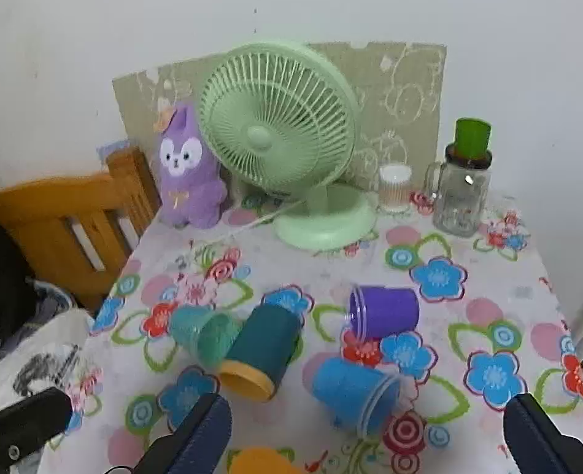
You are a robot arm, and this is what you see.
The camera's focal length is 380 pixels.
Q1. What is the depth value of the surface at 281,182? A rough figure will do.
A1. ~0.50 metres

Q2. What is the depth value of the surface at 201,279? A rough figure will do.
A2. ~0.59 metres

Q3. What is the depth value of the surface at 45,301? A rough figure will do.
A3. ~0.95 metres

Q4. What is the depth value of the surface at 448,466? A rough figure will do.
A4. ~0.31 metres

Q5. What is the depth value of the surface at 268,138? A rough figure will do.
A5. ~0.44 metres

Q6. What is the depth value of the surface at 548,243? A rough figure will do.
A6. ~0.71 metres

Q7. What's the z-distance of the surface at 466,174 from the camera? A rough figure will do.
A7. ~0.51 metres

